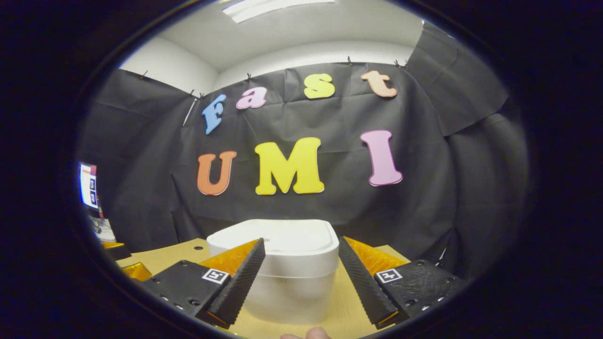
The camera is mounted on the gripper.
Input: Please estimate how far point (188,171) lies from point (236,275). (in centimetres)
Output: 105.2
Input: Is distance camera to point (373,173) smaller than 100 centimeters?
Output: yes
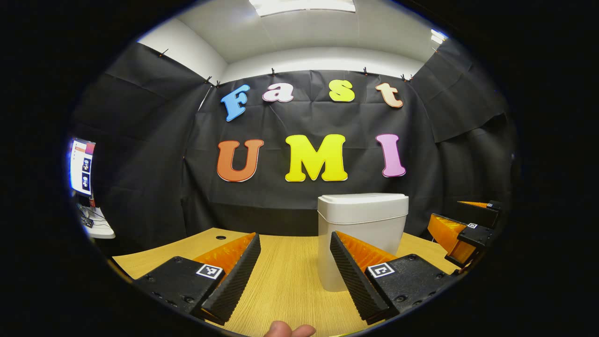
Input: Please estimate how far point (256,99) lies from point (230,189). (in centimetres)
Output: 69.4
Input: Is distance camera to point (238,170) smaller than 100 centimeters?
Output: yes
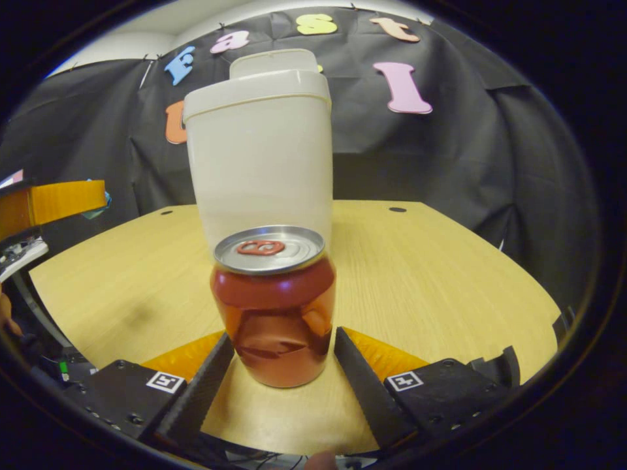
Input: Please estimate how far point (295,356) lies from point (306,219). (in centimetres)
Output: 19.7
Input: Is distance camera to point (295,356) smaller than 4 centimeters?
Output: no
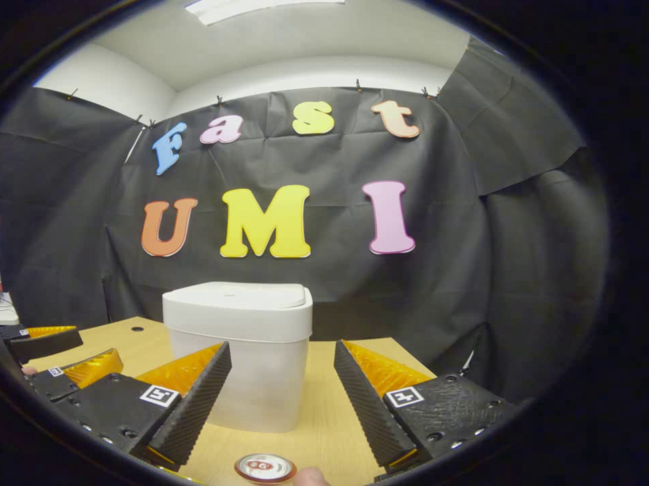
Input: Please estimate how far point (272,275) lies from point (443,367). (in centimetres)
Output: 84.9
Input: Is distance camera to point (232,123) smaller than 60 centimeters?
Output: no
